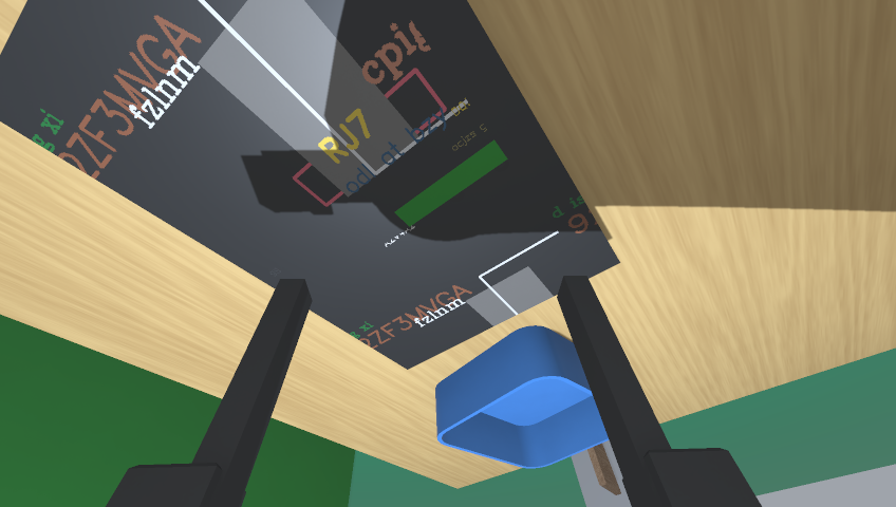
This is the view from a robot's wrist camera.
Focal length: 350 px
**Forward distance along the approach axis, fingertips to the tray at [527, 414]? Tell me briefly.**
75 mm forward.

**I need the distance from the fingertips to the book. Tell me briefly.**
Estimated at 79 mm.

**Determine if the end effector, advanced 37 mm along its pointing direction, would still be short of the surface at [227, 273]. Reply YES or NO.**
YES

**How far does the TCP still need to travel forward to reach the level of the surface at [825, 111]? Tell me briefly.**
83 mm along the approach axis.

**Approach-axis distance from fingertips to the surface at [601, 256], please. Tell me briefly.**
Roughly 57 mm ahead of the tips.

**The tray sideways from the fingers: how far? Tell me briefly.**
Estimate: 91 mm to the right.

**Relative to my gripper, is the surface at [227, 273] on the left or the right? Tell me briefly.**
I'd say left.

